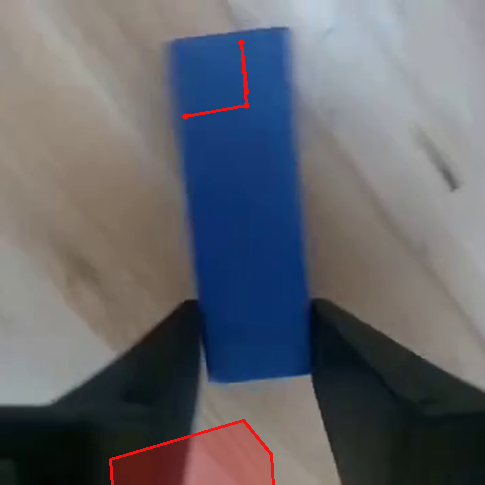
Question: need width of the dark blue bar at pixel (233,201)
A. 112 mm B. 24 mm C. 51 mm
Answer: B.

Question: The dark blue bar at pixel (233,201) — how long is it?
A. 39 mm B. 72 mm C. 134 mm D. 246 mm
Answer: B.

